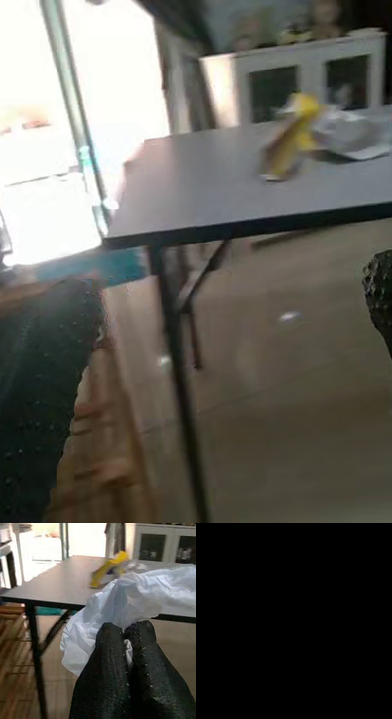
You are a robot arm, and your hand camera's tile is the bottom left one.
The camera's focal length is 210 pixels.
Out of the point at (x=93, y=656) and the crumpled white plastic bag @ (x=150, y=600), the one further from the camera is the crumpled white plastic bag @ (x=150, y=600).
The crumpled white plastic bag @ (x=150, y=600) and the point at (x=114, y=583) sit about 2.5 cm from each other.
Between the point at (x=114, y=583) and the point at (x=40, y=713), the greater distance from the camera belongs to the point at (x=40, y=713).
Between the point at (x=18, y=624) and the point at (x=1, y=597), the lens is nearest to the point at (x=1, y=597).
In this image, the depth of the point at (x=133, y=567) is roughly 69.6 cm.
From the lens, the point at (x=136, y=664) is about 6.6 cm away.
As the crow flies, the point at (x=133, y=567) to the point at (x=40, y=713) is 64.2 cm.
